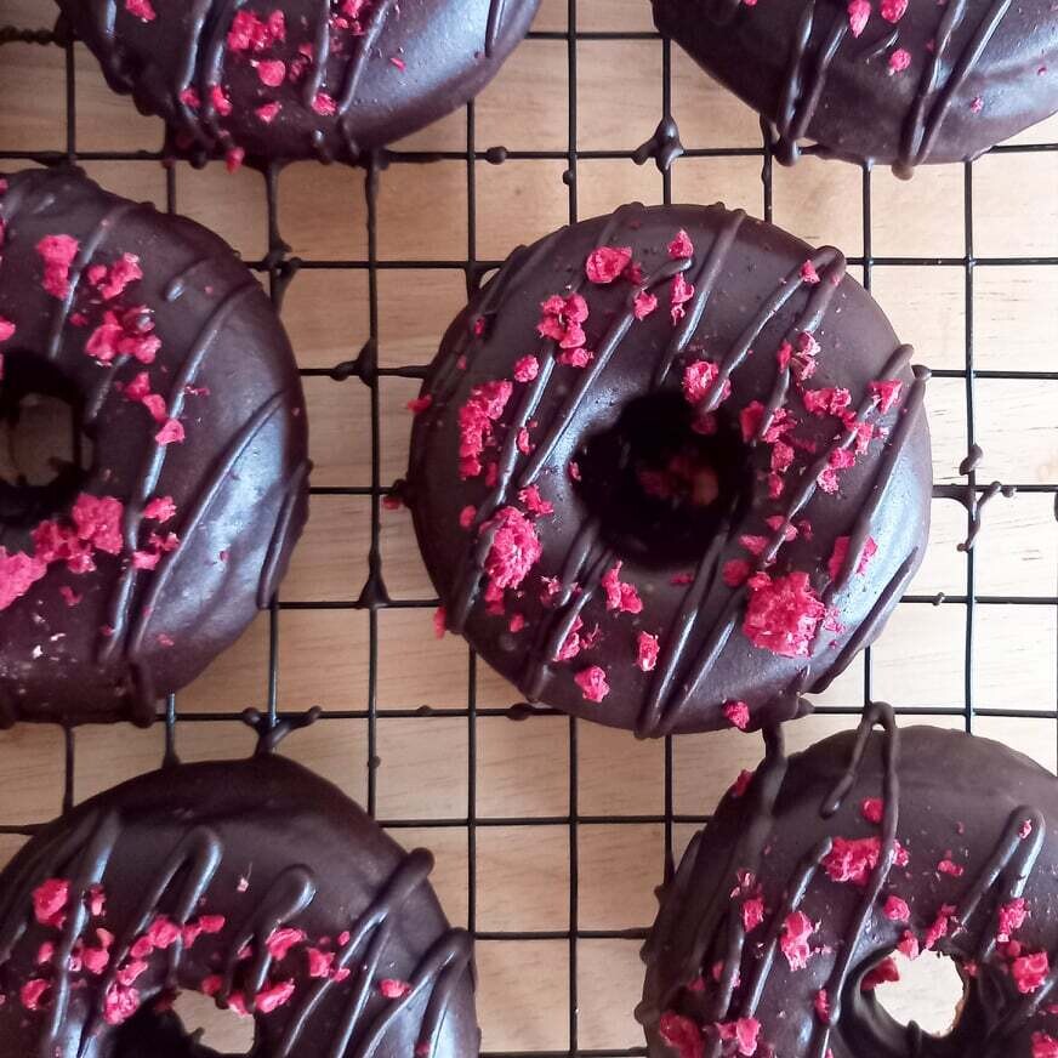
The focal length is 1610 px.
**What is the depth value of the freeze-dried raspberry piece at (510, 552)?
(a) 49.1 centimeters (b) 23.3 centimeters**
b

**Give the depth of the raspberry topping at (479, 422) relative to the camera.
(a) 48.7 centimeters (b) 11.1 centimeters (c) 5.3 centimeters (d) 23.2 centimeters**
d

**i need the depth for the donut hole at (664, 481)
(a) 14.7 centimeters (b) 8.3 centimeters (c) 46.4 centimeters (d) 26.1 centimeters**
d

